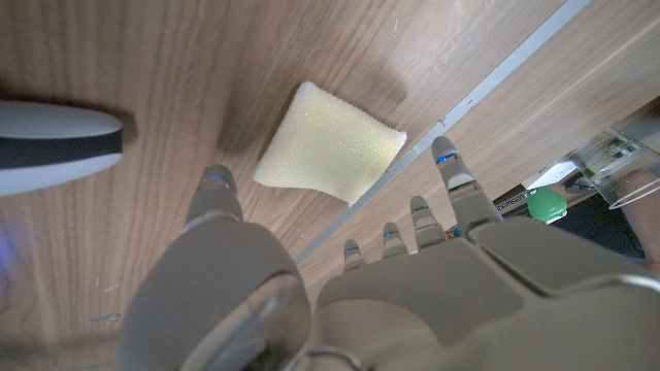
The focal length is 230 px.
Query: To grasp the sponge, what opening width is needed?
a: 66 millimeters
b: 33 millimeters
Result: a: 66 millimeters
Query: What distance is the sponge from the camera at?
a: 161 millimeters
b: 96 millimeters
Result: a: 161 millimeters
